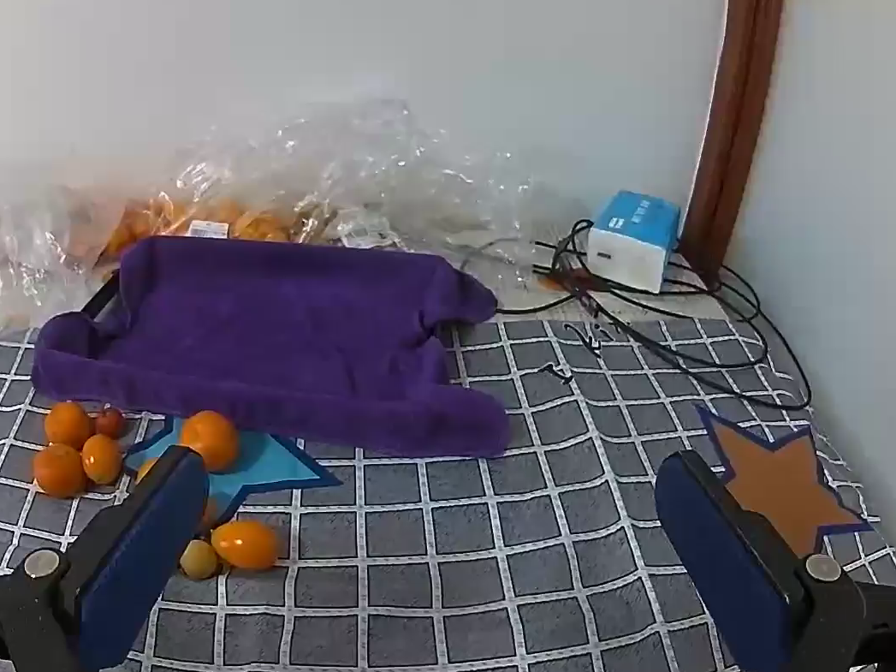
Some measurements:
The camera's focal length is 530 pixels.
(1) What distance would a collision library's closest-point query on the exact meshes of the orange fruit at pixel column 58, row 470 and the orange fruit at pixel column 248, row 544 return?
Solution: 0.116 meters
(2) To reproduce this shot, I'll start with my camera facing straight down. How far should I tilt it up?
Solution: 51 deg
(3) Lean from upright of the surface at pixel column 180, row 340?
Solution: 89 deg
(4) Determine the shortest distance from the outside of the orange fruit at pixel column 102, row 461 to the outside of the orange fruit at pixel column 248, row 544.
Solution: 0.099 meters
